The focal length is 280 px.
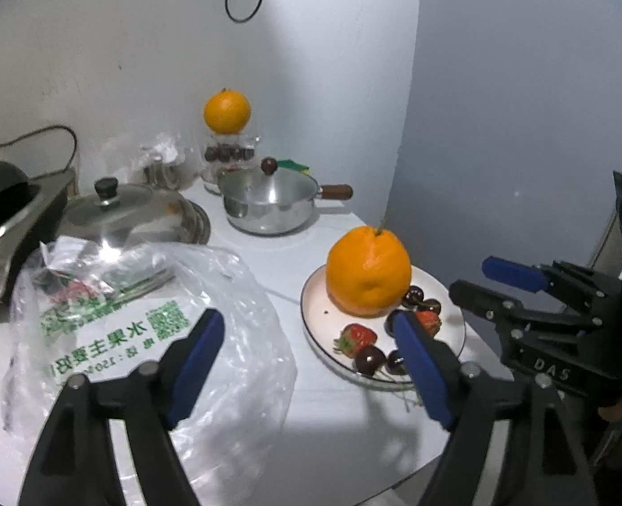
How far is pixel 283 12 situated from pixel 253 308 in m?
0.675

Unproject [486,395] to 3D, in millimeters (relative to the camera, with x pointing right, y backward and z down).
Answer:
(53, -62, 43)

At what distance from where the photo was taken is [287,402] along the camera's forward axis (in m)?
0.215

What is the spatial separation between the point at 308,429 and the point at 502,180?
1.496ft

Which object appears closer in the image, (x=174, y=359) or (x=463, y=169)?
(x=174, y=359)

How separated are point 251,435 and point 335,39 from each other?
0.812 meters

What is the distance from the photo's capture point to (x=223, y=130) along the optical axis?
474 mm

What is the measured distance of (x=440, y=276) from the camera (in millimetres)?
547

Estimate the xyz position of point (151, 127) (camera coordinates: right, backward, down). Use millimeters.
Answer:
(-380, -522, -296)

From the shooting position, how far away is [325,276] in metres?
0.328

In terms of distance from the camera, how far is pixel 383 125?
767mm

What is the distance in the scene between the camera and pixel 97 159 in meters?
0.496

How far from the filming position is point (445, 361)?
81mm

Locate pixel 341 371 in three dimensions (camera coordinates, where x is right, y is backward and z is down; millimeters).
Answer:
(27, -225, 104)

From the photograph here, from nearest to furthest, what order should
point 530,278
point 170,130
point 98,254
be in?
point 530,278
point 98,254
point 170,130

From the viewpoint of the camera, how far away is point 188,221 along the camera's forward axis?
15.95 inches

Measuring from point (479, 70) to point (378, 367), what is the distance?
497 mm

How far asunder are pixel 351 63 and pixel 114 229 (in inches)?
27.35

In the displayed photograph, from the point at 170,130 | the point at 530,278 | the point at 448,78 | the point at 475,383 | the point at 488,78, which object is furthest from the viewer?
the point at 170,130

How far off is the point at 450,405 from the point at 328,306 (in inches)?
9.69

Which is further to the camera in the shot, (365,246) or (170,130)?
(170,130)

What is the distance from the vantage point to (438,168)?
0.496 meters
